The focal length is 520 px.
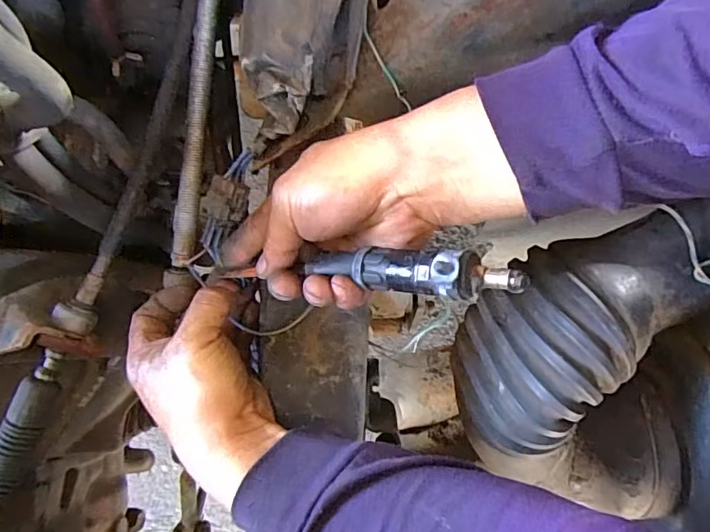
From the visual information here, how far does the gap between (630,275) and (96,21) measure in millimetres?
419

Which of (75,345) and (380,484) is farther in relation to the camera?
(75,345)

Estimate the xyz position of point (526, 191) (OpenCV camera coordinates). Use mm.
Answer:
(84, -37, 253)

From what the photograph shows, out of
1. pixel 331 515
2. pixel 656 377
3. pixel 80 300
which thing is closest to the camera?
pixel 331 515

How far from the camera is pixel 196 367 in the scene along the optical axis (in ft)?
0.990

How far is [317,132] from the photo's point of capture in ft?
1.178

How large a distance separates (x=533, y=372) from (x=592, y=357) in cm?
3.7

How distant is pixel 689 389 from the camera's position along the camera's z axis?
380mm

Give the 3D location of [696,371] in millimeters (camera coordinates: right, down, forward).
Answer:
(245, 76, 370)

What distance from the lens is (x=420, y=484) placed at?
26.8 centimetres

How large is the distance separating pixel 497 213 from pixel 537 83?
0.066m

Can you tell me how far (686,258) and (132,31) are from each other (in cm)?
43.8

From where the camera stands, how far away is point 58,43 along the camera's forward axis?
1.713 ft

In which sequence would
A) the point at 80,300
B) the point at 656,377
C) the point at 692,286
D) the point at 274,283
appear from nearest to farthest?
the point at 274,283
the point at 692,286
the point at 80,300
the point at 656,377

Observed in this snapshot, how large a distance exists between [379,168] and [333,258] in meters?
0.066

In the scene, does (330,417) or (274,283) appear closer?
(274,283)

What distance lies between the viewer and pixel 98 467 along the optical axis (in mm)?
595

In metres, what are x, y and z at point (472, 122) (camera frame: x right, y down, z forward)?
(0.058, -0.070, 0.253)

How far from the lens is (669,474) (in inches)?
14.86

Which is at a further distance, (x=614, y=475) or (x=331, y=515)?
(x=614, y=475)

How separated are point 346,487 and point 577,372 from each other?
0.157 m

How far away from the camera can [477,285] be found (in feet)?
0.828

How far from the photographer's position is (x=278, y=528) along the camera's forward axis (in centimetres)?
26.6
